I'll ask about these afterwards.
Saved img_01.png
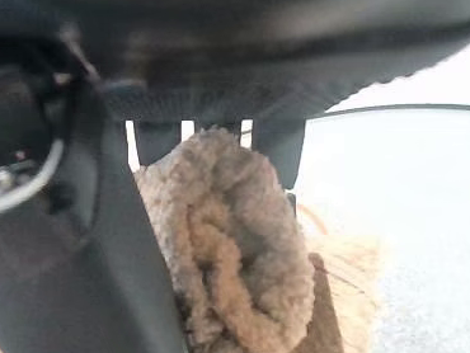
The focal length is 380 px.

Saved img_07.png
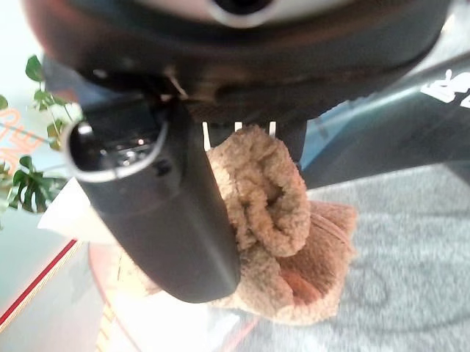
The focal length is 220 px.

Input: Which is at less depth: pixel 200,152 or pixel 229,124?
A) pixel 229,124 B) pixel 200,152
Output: B
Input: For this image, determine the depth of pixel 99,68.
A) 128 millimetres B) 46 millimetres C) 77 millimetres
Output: B
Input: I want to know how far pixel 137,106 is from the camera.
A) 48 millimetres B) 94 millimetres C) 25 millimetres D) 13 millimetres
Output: A
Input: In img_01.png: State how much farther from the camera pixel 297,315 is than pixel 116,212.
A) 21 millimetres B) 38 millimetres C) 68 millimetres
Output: A
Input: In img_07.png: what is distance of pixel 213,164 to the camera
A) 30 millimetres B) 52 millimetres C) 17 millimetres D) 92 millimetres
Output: D
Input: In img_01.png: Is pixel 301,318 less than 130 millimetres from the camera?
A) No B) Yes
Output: B
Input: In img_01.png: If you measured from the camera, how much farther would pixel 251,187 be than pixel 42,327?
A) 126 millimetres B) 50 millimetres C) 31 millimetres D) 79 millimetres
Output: C
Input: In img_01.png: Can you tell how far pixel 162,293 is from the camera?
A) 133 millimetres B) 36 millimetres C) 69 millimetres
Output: C
